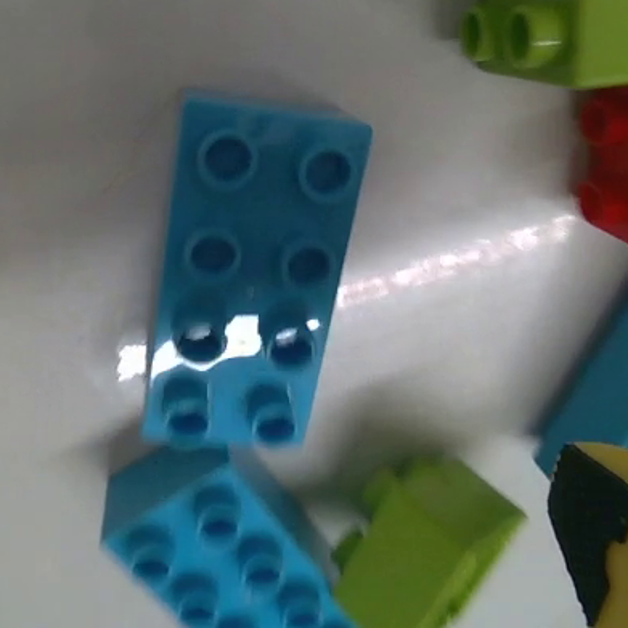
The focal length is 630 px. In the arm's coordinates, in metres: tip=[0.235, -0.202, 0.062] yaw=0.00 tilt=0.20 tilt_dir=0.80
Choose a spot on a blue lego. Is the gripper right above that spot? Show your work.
Blue lego: pixel (254, 291)
Where the gripper would land: (234, 394)
Error right in the picture ~ 0.004 m
Error up in the picture ~ 0.020 m
Picture right, in the arm's axes = (cos(yaw), sin(yaw)) = (cos(0.00), sin(0.00)) = (1.000, 0.000)
Picture up, in the arm's axes = (-sin(yaw), cos(yaw)) = (0.000, 1.000)
Move = error right * picture right + error up * picture up = 0.004 * (1.000, 0.000) + 0.020 * (0.000, 1.000) = (0.004, 0.020) m
Goal = tip + move = (0.235, -0.202) + (0.004, 0.020) = (0.239, -0.182) m
Distance to move = sqrt(0.004**2 + 0.020**2) = 0.02040 m
Lined up (within 0.02 m)? 0.02040 >= 0.02, so no
